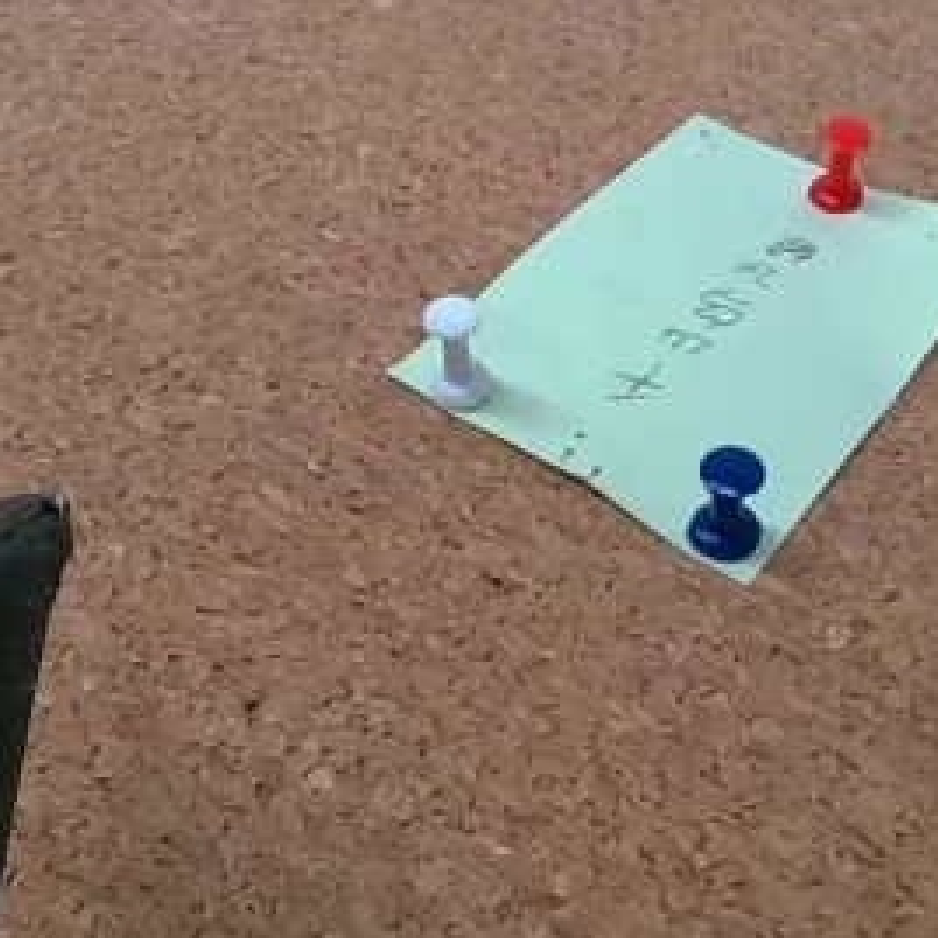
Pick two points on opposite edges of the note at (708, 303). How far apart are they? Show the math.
Physical size ≈ 5.1 cm
Edges: (565, 219), (887, 409)
Size in the image = sqrt((887 - 565)^2 + (409 - 219)^2) = 374 px
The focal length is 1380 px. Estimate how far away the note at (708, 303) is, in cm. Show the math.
Distance from the camera = focal length * physical size / size in the image = 1380 * 5.1 / 374 = 18.8 cm
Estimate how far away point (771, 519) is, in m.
0.154
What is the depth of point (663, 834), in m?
0.126
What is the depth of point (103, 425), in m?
0.163
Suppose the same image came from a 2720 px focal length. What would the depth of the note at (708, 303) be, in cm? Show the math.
Distance from the camera = focal length * physical size / size in the image = 2720 * 5.1 / 374 = 37.1 cm
